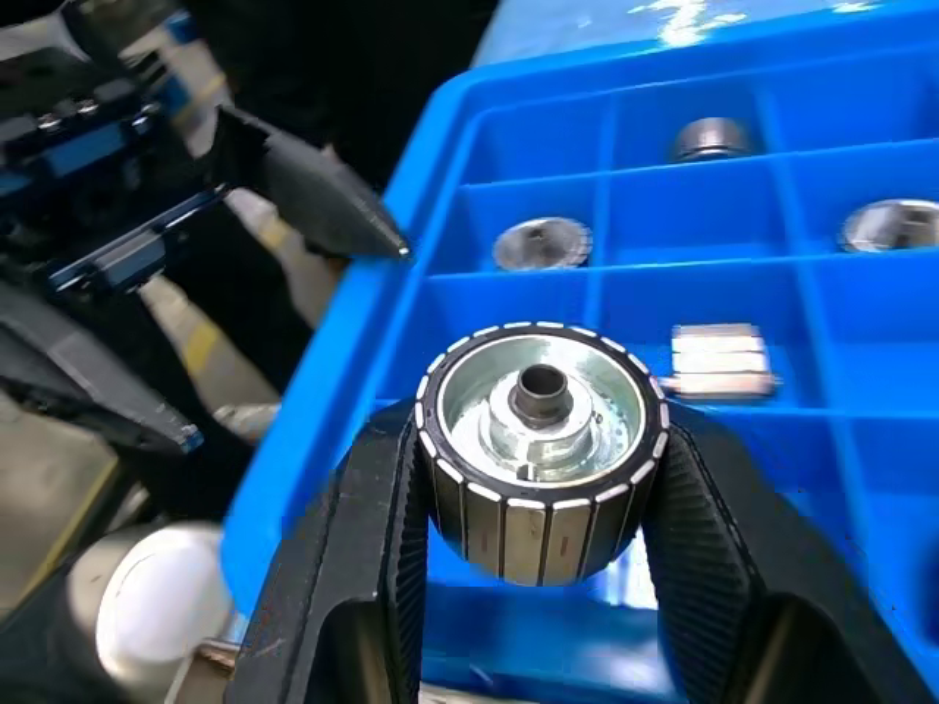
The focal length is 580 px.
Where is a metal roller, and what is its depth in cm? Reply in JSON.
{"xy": [543, 421], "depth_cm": 8.0}
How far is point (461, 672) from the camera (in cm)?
10.3
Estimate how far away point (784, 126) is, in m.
0.203
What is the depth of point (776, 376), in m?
0.159
